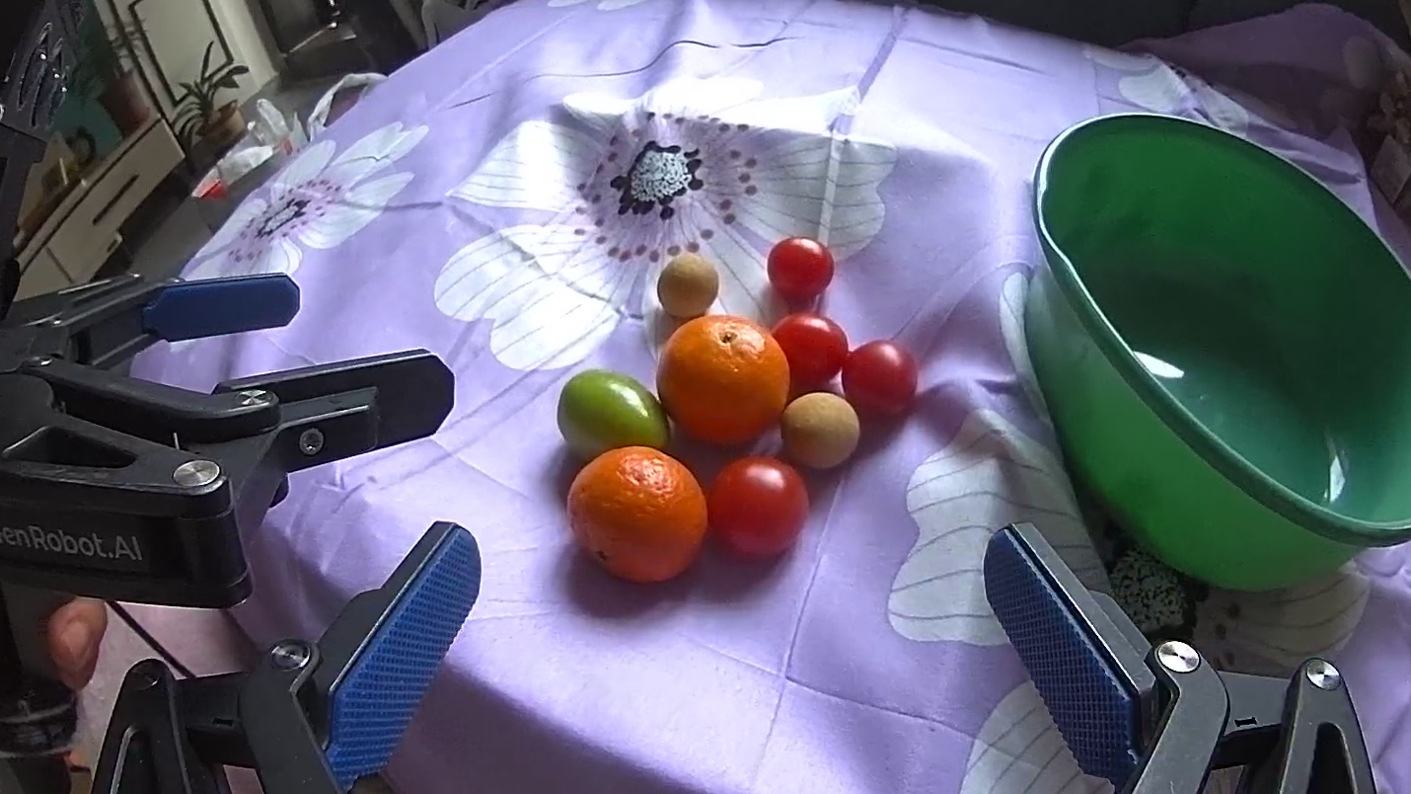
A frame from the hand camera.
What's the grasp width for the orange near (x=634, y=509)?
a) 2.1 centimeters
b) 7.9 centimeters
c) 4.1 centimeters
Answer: c)
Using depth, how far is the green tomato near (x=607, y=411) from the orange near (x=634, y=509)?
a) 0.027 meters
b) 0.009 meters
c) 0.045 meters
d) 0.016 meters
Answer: c)
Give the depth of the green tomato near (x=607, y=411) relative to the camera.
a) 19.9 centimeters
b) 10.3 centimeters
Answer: a)
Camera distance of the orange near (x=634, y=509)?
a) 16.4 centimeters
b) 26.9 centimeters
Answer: a)
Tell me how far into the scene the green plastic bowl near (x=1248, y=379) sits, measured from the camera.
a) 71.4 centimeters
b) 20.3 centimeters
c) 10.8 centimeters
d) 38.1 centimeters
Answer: b)
